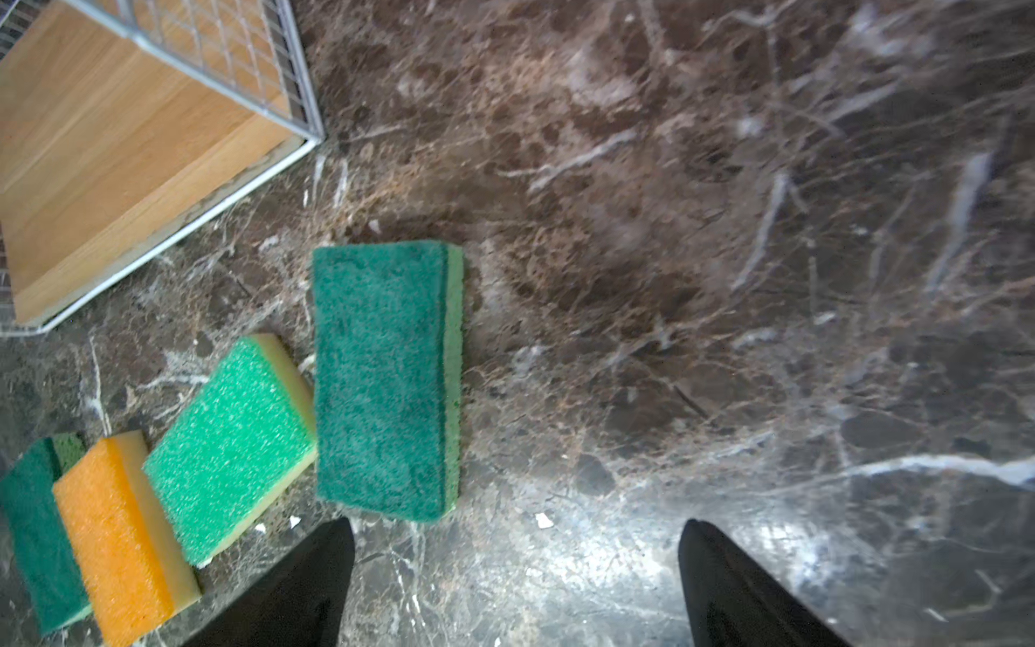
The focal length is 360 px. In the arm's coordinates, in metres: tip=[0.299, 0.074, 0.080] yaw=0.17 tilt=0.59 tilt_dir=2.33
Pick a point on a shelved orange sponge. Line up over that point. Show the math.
Shelved orange sponge: at (138, 576)
Spot straight below the gripper: (565, 459)
Error right in the image ≈ -0.268 m
Error up in the image ≈ -0.088 m
Image right, in the arm's axes = (cos(yaw), sin(yaw)) = (cos(0.17), sin(0.17)) = (0.986, 0.169)
Image up, in the arm's axes = (-sin(yaw), cos(yaw)) = (-0.169, 0.986)
Move = error right × image right + error up × image up = -0.268 × (0.986, 0.169) + (-0.088) × (-0.169, 0.986) = (-0.249, -0.132) m
Goal = tip + move = (0.299, 0.074) + (-0.249, -0.132) = (0.050, -0.058) m
Length of the move = √((-0.249)² + (-0.132)²) = 0.282 m
Lined up to begin with (within 0.02 m)? 0.282 ≥ 0.02, so no
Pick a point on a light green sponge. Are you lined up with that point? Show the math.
Light green sponge: at (235, 450)
Spot straight below the gripper: (565, 459)
Error right in the image ≈ -0.178 m
Error up in the image ≈ -0.007 m (as if seen from straight overhead; perspective puts the point's pixel above the landing spot)
Image right, in the arm's axes = (cos(yaw), sin(yaw)) = (cos(0.17), sin(0.17)) = (0.986, 0.169)
Image up, in the arm's axes = (-sin(yaw), cos(yaw)) = (-0.169, 0.986)
Move = error right × image right + error up × image up = -0.178 × (0.986, 0.169) + (-0.007) × (-0.169, 0.986) = (-0.174, -0.037) m
Goal = tip + move = (0.299, 0.074) + (-0.174, -0.037) = (0.125, 0.037) m
Length of the move = √((-0.174)² + (-0.037)²) = 0.178 m
Lined up (within 0.02 m)? 0.178 ≥ 0.02, so no
